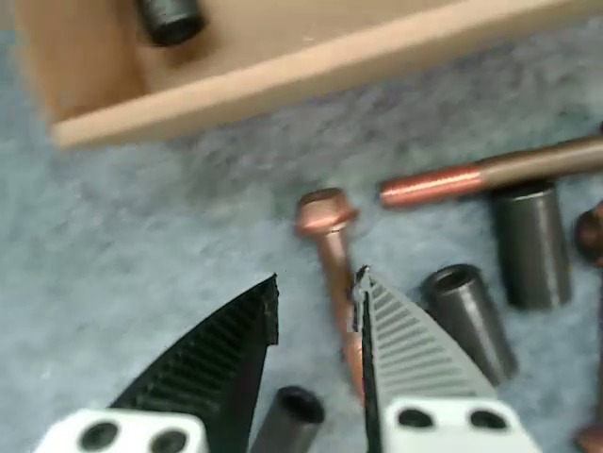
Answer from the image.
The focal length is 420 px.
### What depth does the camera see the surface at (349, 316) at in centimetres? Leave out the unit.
13.2

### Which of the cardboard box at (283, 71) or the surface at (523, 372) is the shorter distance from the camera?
cardboard box at (283, 71)

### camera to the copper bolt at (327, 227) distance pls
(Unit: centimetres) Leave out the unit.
12.4

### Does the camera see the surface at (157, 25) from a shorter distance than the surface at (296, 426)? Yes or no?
Yes

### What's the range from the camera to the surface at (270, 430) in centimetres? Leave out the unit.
13.5

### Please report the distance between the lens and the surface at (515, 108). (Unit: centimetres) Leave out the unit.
12.7

